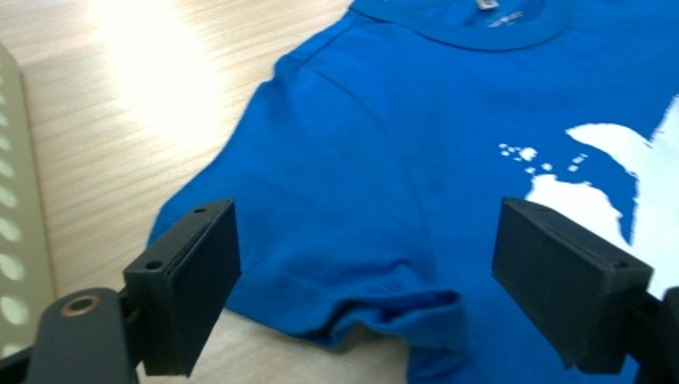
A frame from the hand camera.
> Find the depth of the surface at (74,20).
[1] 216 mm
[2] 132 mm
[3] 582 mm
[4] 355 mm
[1]
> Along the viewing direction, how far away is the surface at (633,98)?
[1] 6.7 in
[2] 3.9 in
[1]
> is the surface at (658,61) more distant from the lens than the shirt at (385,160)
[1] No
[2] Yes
[2]
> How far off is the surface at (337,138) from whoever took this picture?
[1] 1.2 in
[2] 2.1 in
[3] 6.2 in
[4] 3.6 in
[3]
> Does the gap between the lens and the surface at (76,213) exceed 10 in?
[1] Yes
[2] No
[2]
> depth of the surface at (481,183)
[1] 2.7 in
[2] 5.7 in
[2]
